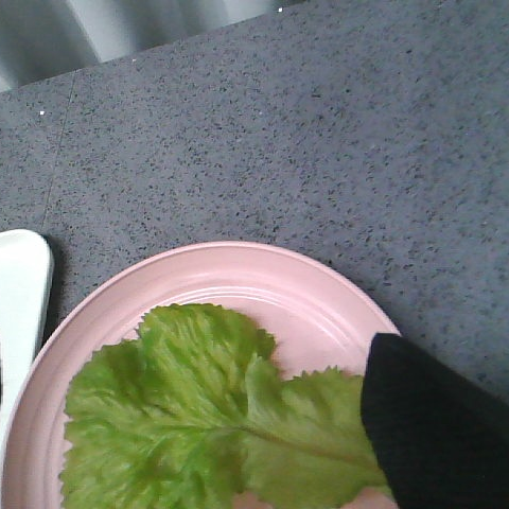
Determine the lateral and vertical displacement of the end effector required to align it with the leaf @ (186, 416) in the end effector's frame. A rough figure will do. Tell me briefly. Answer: You'd move 1 mm right and 98 mm down.
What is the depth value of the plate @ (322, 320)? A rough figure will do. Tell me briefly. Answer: About 264 mm.
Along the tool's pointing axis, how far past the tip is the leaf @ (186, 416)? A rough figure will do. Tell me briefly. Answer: 102 mm.
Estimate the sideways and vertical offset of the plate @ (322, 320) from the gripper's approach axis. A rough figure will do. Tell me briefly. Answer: You'd move 70 mm right and 63 mm down.
